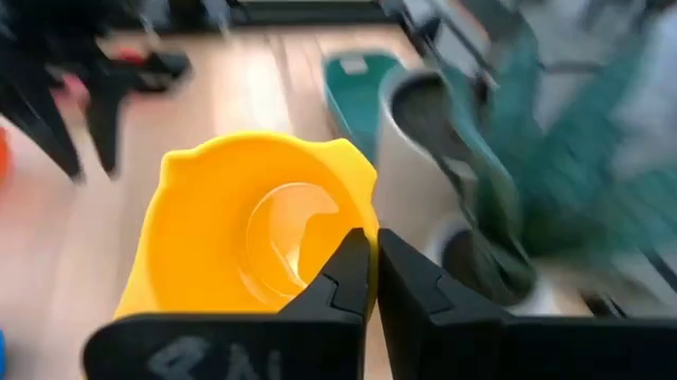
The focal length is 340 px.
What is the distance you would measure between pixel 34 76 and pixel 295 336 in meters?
0.278

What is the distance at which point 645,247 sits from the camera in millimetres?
188

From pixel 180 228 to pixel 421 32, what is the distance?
1.991 ft

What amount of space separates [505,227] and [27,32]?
321 millimetres

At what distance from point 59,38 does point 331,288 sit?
28.1 cm

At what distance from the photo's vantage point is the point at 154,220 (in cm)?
11.3

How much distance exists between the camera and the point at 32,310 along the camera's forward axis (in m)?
0.277

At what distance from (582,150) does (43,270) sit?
422 millimetres

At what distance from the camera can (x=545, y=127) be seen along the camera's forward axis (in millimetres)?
203

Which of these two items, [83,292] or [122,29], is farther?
[122,29]

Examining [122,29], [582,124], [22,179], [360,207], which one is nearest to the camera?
[360,207]

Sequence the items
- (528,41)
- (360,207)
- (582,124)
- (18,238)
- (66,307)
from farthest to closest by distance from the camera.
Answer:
(18,238)
(66,307)
(528,41)
(582,124)
(360,207)

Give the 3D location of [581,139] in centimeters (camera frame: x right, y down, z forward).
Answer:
(14.0, -2.9, 19.8)

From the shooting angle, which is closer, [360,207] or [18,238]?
[360,207]

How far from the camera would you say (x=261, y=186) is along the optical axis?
13.8cm

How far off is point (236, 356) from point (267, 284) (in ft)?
0.360

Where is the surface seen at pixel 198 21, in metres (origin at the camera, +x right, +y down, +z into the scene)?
(-0.221, -0.266, 0.539)

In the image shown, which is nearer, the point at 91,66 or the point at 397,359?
the point at 397,359

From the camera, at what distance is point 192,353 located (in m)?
0.034

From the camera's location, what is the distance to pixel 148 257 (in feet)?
0.363

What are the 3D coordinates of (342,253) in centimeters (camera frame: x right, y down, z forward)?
(0.1, 1.6, 8.4)

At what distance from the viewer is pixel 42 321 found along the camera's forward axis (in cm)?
27.4

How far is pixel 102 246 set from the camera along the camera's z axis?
0.317 metres
